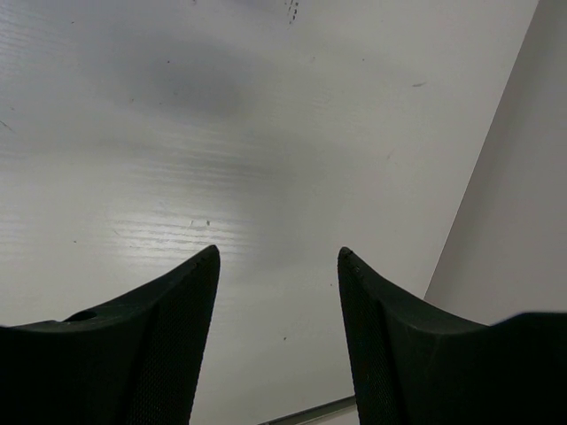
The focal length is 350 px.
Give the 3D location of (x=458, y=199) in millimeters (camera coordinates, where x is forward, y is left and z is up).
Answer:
(343, -165, 10)

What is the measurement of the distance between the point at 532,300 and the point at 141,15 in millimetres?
376

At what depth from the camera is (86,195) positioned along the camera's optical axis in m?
0.179

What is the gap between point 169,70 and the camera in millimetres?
177

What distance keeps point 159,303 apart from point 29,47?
13.7 cm

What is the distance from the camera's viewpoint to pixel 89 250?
0.189m

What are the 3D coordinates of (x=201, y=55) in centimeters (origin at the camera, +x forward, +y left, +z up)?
(18.2, 4.7, 8.1)

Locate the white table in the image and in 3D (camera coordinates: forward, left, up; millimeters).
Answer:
(266, 132), at (216, 16, 48)

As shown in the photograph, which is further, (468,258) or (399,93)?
(468,258)

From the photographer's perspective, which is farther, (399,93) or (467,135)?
(467,135)

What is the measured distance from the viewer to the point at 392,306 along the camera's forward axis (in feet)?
0.274

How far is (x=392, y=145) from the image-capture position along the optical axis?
27.3 centimetres

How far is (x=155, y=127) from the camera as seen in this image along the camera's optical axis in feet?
0.603

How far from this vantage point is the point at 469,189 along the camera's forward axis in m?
0.344

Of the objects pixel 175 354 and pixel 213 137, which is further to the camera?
pixel 213 137

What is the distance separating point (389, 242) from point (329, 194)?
0.091 m

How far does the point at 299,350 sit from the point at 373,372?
23.7cm

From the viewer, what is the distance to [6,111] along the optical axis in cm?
15.1
